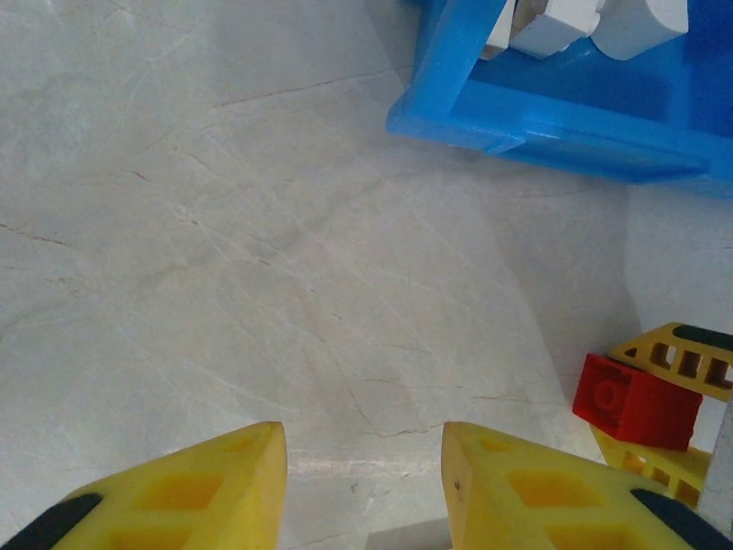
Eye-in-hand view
(1) What is the depth value of point (293, 159) (millimetres)?
Solution: approx. 188 mm
(2) What is the depth value of point (564, 395) (millimetres)?
Solution: approx. 224 mm
(3) What is the depth value of point (657, 215) (millimetres)?
Solution: approx. 221 mm
(4) What is the depth value of point (614, 154) (millimetres)?
Solution: approx. 161 mm
(5) What is the depth value of point (700, 470) (millimetres)?
Solution: approx. 172 mm
(6) What is the depth value of point (159, 210) (millimetres)?
Solution: approx. 181 mm
(7) Quick one: depth of point (275, 170) (millimetres)?
Solution: approx. 187 mm
(8) If you measured straight from point (293, 159) to point (159, 210) with a ruler, what would you get (millimetres)?
Solution: approx. 58 mm
